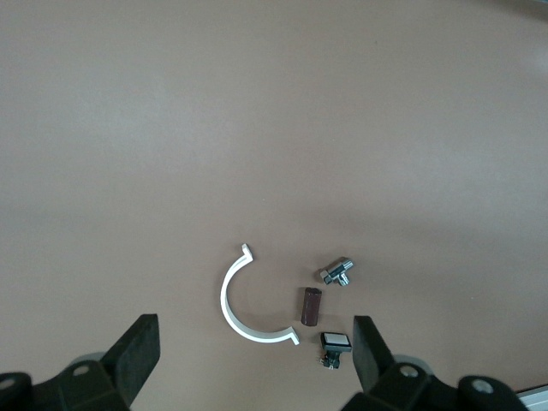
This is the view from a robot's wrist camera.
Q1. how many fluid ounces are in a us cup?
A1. 8 fluid ounces

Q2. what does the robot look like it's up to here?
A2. it seems to be getting ready to pick up one of the small items on the surface, though it isn't holding anything yet.

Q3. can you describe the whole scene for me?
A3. a plain beige-grey surface fills most of the view, with a few small objects grouped in the lower middle: a white curved piece, a shiny metal fitting, a dark brown cylinder-like piece and a small black item with a pale top. two black gripper fingers come in from the bottom left and bottom right corners.

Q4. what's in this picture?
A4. a black two-fingered gripper over a plain beige-grey surface with a white curved piece and a few other small objects on it.

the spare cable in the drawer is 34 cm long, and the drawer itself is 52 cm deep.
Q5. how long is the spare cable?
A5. 34 cm

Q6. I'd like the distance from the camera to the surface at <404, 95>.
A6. 21.9 in.

